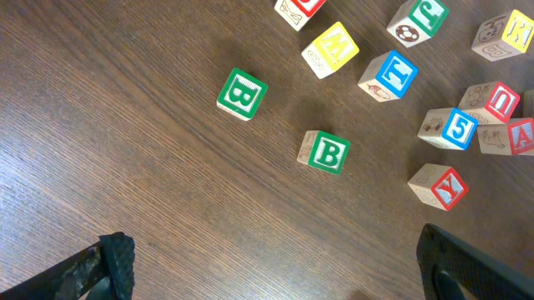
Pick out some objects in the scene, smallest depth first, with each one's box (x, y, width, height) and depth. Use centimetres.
- wooden alphabet block: [217, 68, 51, 53]; 20.8 cm
- wooden alphabet block: [302, 22, 58, 57]; 21.6 cm
- wooden alphabet block: [297, 131, 53, 44]; 22.0 cm
- wooden alphabet block: [358, 50, 60, 52]; 22.5 cm
- wooden alphabet block: [387, 0, 62, 48]; 22.7 cm
- wooden alphabet block: [418, 108, 60, 42]; 23.9 cm
- wooden alphabet block: [408, 163, 61, 48]; 24.1 cm
- wooden alphabet block: [471, 10, 63, 52]; 24.4 cm
- wooden alphabet block: [458, 82, 62, 43]; 24.5 cm
- wooden alphabet block: [477, 118, 57, 38]; 25.2 cm

